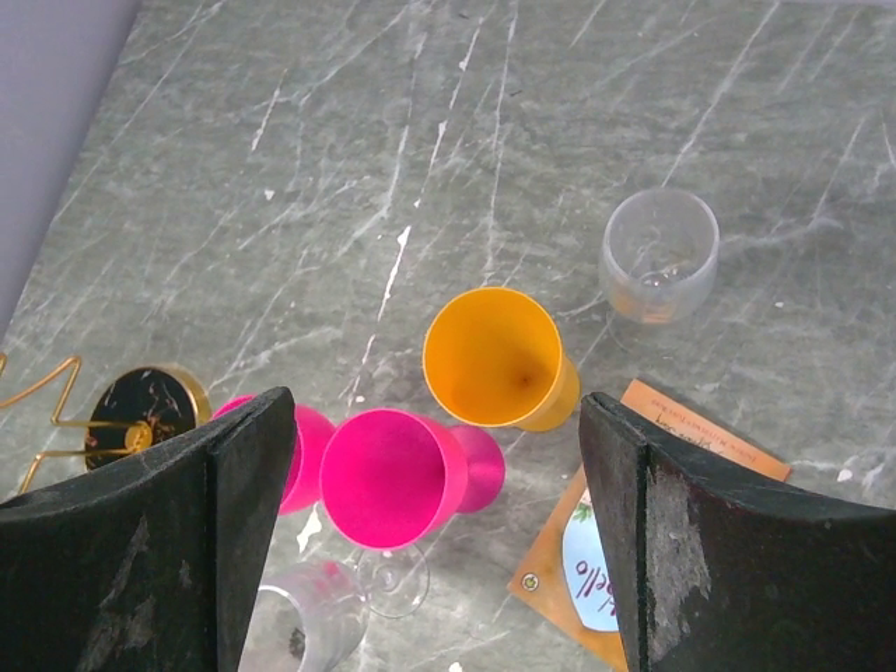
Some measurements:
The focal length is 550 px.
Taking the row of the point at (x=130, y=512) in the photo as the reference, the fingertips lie above it.
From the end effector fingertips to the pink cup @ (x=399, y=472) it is 10.7 in.
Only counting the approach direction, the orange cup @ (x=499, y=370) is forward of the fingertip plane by 6.2 in.
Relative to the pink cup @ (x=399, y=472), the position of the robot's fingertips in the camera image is higher.
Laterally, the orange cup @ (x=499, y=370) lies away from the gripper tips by 1.3 in right.
